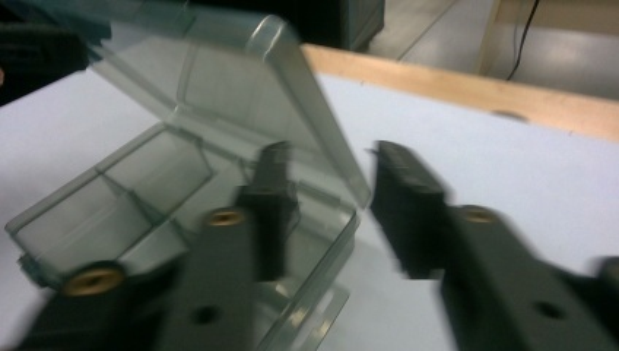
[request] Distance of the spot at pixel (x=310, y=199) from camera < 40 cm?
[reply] yep
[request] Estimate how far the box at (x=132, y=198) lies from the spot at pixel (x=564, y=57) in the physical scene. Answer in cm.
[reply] 203.8
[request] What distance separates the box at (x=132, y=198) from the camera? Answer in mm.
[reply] 222
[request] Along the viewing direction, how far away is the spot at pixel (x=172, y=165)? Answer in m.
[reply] 0.245
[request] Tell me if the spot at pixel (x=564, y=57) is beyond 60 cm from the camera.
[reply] yep
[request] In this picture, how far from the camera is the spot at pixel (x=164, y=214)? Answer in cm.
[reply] 20.4
